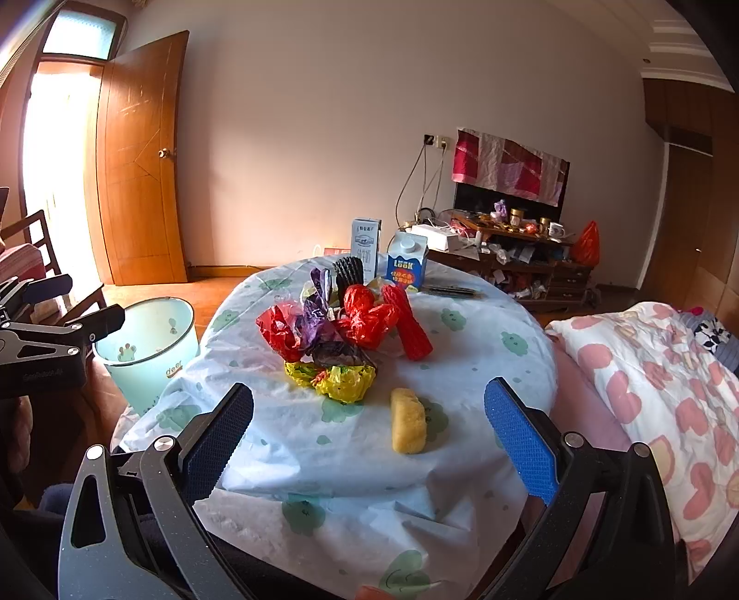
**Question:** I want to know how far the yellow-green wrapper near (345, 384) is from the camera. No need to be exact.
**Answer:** 11 inches.

